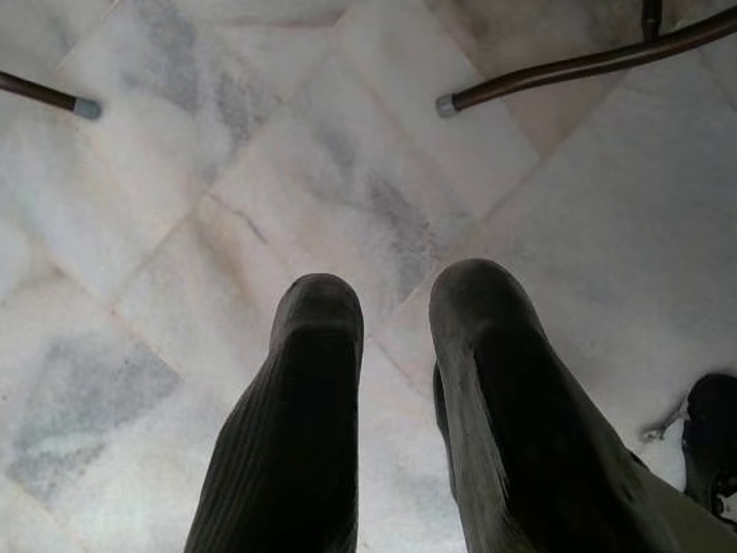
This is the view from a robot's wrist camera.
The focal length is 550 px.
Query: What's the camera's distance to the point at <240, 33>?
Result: 0.696 meters
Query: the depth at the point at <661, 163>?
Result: 0.658 meters
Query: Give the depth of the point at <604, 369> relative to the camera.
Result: 0.653 meters
